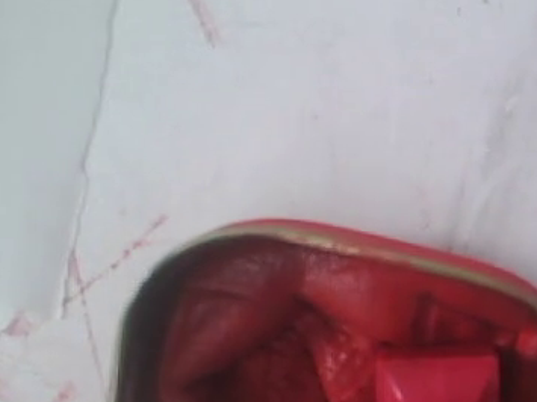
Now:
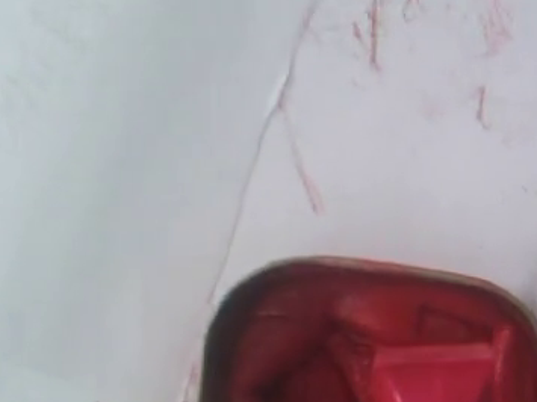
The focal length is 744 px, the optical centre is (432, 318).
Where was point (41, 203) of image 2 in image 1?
out of view
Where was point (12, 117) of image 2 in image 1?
out of view
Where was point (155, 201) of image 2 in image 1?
out of view
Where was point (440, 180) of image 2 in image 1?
out of view
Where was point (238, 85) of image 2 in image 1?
out of view
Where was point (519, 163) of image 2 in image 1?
out of view
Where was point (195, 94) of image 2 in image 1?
out of view
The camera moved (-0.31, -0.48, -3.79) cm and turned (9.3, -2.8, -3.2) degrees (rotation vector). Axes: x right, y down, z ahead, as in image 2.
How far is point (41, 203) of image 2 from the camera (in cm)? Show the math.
In image 1: out of view, so can't triangulate
Estimated depth: about 19.3 cm
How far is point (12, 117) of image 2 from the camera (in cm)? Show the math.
In image 1: out of view, so can't triangulate
Estimated depth: about 19.6 cm
